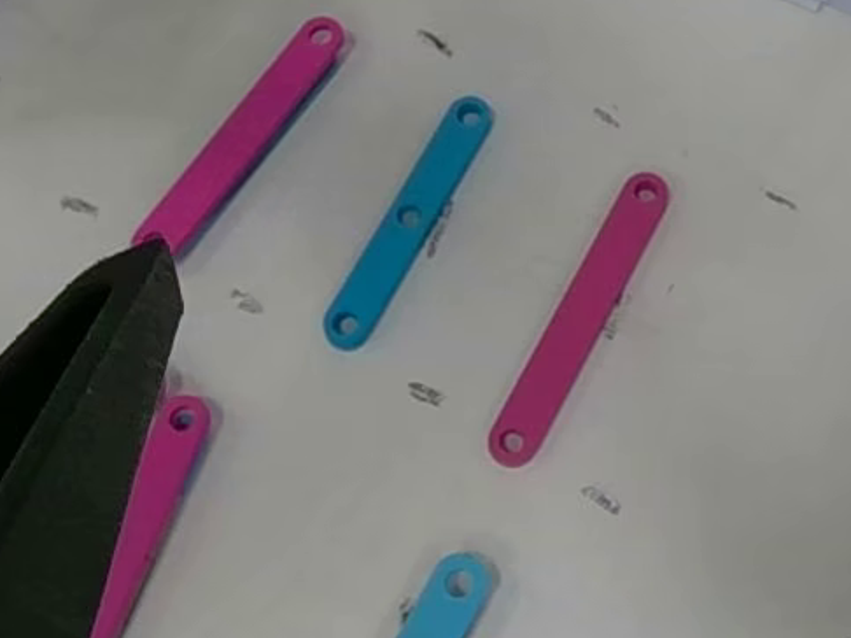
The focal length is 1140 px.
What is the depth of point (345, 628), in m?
0.401
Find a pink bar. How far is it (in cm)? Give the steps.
Pixel: (610, 265)
Endpoints: (503, 463), (656, 175)
Size in the image = √((656 - 503)² + (463 - 175)²) = 326 px
Actual size ≈ 12.9 cm
Distance = focal length × actual size / size in the image = 1140 × 12.9 / 326 = 45.1 cm
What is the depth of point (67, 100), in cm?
49.4
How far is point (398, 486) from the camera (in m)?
0.419
